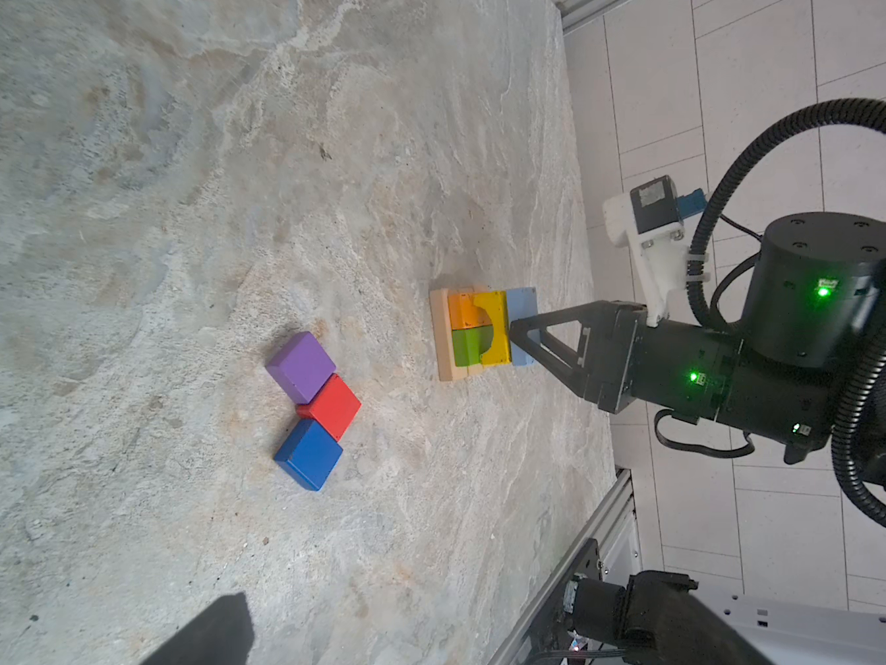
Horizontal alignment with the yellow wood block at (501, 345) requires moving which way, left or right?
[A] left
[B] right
[B] right

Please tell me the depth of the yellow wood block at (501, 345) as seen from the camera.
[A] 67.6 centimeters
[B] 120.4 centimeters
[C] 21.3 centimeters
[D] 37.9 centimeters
[D] 37.9 centimeters

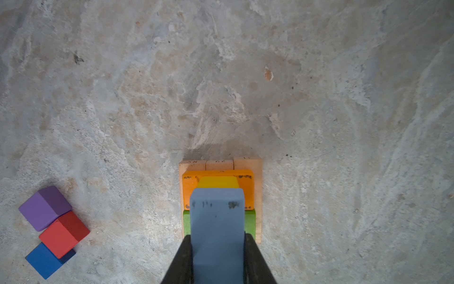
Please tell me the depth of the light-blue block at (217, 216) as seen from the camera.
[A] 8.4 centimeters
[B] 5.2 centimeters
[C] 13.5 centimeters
[A] 8.4 centimeters

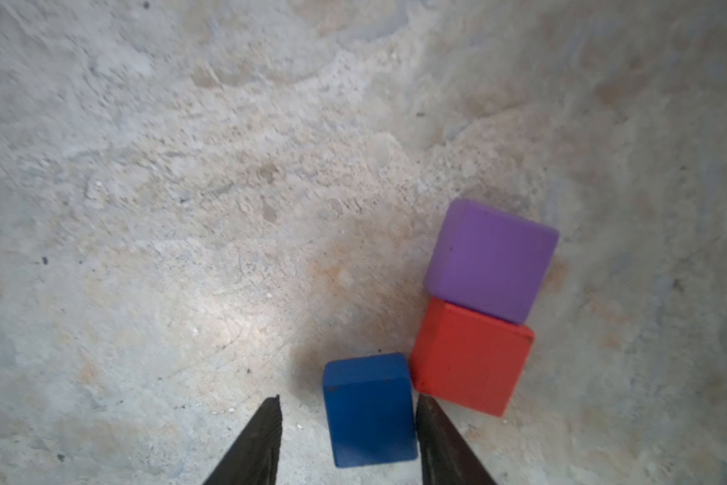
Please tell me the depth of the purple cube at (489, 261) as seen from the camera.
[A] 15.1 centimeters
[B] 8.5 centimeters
[B] 8.5 centimeters

